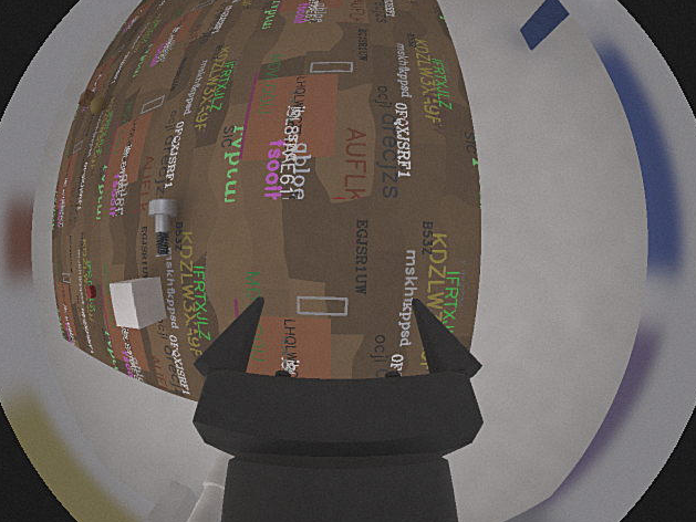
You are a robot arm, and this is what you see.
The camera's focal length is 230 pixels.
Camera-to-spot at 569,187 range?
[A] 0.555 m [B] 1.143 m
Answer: B
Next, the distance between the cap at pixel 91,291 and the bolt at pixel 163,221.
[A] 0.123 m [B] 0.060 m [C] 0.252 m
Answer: C
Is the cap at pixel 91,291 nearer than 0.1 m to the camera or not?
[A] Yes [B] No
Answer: B
